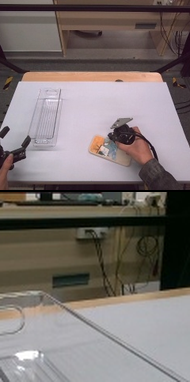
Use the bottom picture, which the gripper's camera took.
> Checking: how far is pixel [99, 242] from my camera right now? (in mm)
That's 1773 millimeters.
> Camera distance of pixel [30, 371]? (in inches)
Around 13.1 inches.
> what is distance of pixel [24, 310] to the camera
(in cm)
34.6 centimeters from the camera.
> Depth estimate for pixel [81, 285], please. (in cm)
Pixel [81, 285] sits about 179.8 centimeters away.
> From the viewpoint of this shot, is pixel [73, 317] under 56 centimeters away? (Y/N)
Y.
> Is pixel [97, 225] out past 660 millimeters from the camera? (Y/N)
Y.
